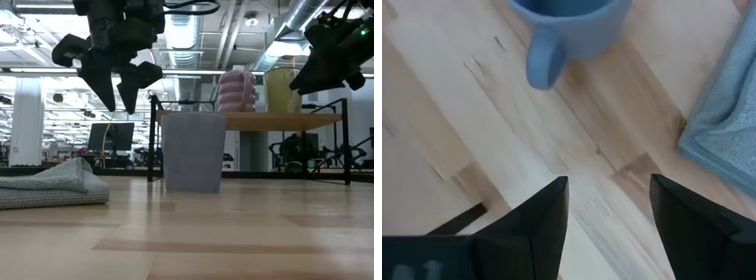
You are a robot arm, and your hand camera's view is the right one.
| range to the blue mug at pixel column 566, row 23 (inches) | 5.0 |
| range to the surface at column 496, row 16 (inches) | 9.1 |
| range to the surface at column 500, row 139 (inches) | 9.3 |
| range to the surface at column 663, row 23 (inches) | 8.4 |
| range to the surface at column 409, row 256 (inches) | 1.5 |
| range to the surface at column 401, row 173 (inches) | 9.8 |
